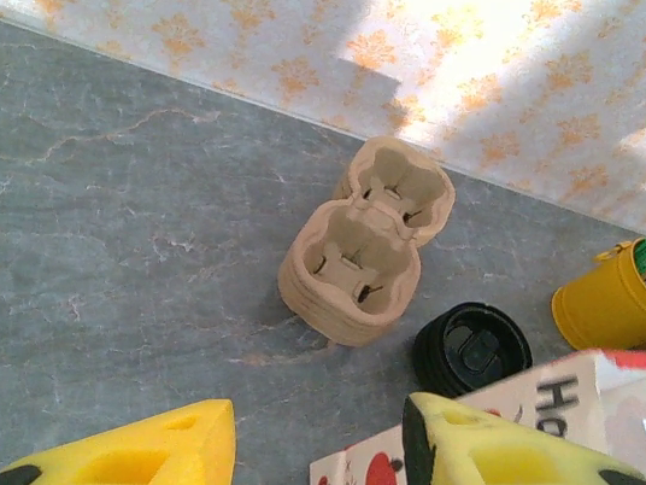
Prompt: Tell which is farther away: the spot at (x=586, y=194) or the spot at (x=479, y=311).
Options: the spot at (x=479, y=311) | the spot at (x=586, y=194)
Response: the spot at (x=586, y=194)

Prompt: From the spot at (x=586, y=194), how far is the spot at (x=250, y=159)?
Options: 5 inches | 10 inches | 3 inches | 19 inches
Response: 19 inches

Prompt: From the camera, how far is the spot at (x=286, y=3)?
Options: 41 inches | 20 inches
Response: 20 inches

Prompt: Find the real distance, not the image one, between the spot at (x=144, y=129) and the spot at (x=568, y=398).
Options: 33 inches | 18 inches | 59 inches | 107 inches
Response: 18 inches

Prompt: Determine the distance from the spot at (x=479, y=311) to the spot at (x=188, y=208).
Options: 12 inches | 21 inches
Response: 12 inches

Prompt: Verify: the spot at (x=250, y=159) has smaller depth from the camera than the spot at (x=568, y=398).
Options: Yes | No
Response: No

